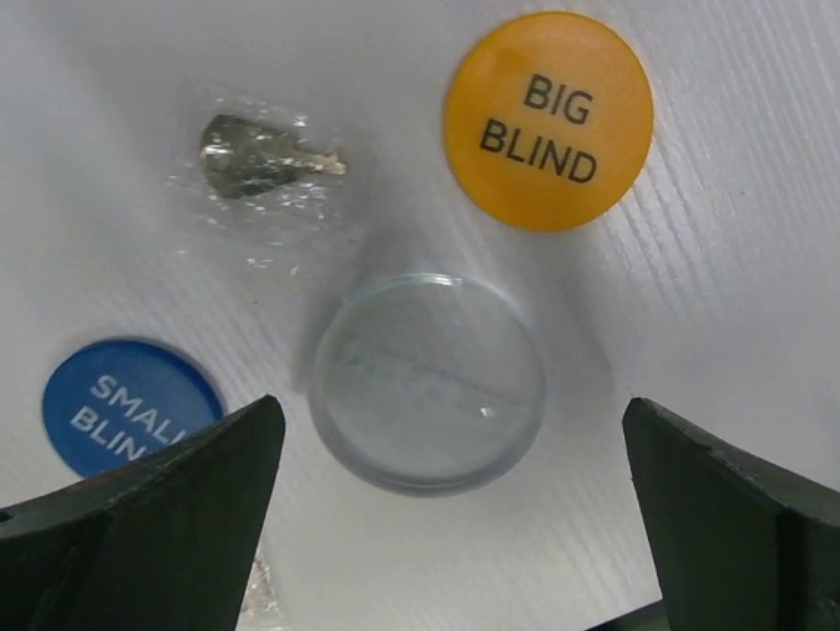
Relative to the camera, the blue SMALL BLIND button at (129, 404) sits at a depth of 16 centimetres.
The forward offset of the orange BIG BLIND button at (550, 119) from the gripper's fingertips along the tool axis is 4 centimetres.
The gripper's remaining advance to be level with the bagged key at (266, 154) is 4 centimetres.
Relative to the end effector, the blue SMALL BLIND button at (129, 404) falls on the left.
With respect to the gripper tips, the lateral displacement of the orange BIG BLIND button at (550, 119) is 2 centimetres to the right.
